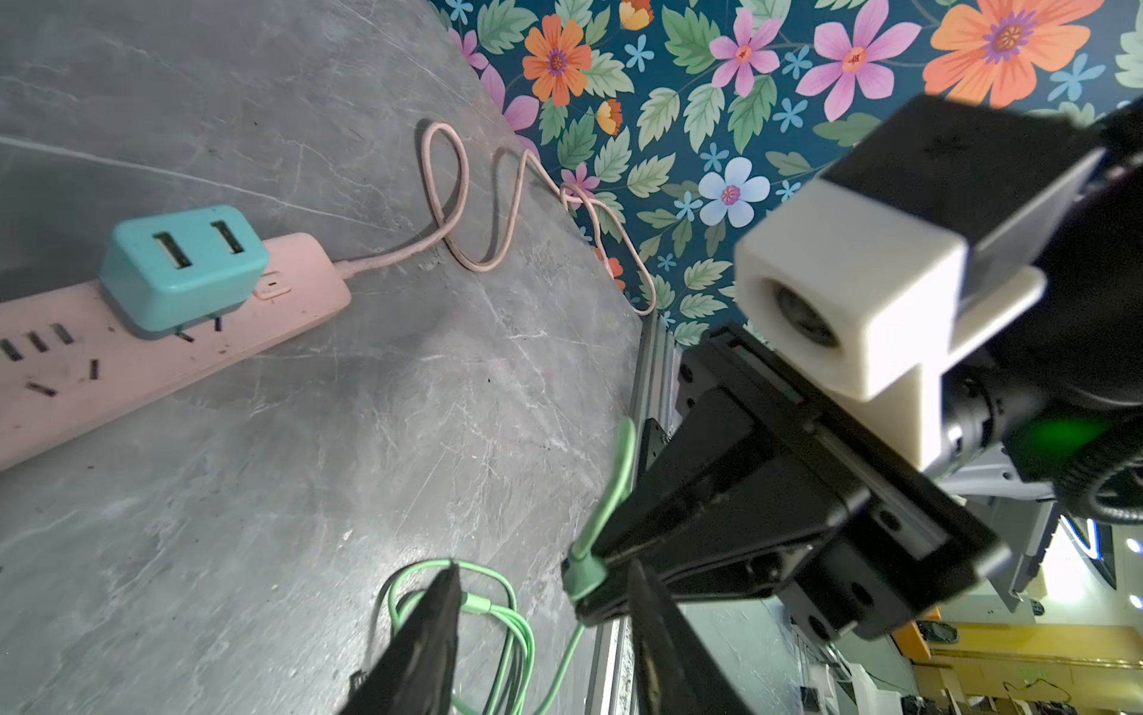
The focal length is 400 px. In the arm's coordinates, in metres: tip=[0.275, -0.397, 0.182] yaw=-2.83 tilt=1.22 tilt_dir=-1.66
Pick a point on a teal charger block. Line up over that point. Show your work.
Teal charger block: pixel (184, 264)
Where the gripper would land: (296, 613)
Gap right in the picture ≈ -0.093 m
Gap up in the picture ≈ 0.092 m
Picture right, in the arm's axes = (cos(yaw), sin(yaw)) = (cos(-2.83), sin(-2.83)) = (-0.952, -0.307)
Picture up, in the arm's axes = (-sin(yaw), cos(yaw)) = (0.307, -0.952)
Move = gap right * picture right + gap up * picture up = -0.093 * (-0.952, -0.307) + 0.092 * (0.307, -0.952) = (0.117, -0.059) m
Goal = tip + move = (0.275, -0.397) + (0.117, -0.059) = (0.392, -0.456) m
Length of the move = sqrt(0.117^2 + (-0.059)^2) = 0.131 m
Lined up to begin with (within 0.02 m)? 0.131 >= 0.02, so no
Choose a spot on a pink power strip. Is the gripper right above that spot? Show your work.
Pink power strip: pixel (81, 370)
Where the gripper would land: (296, 613)
Gap right in the picture ≈ -0.105 m
Gap up in the picture ≈ 0.065 m
Picture right, in the arm's axes = (cos(yaw), sin(yaw)) = (cos(-2.83), sin(-2.83)) = (-0.952, -0.307)
Picture up, in the arm's axes = (-sin(yaw), cos(yaw)) = (0.307, -0.952)
Move = gap right * picture right + gap up * picture up = -0.105 * (-0.952, -0.307) + 0.065 * (0.307, -0.952) = (0.120, -0.030) m
Goal = tip + move = (0.275, -0.397) + (0.120, -0.030) = (0.395, -0.427) m
Length of the move = sqrt(0.120^2 + (-0.030)^2) = 0.124 m
Lined up (within 0.02 m)? 0.124 >= 0.02, so no
